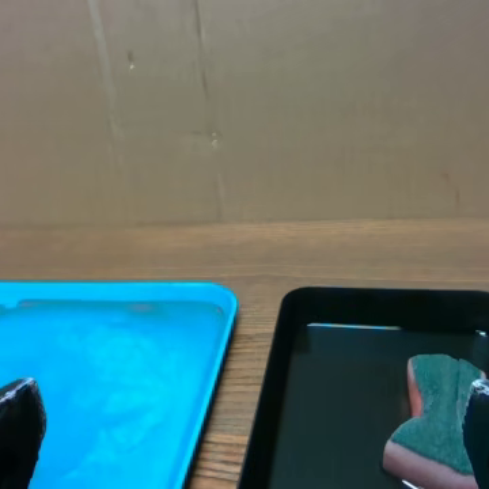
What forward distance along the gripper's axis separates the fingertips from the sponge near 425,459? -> about 10.3 centimeters
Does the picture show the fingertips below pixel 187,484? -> no
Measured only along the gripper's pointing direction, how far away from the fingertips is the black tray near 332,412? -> about 16.3 centimeters
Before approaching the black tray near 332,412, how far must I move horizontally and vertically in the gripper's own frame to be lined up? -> right: 5.6 centimeters, then down: 16.8 centimeters
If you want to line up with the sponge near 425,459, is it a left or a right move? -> right
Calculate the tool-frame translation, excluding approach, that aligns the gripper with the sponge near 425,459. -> right: 9.8 centimeters, then down: 14.3 centimeters
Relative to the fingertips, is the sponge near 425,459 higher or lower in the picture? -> lower
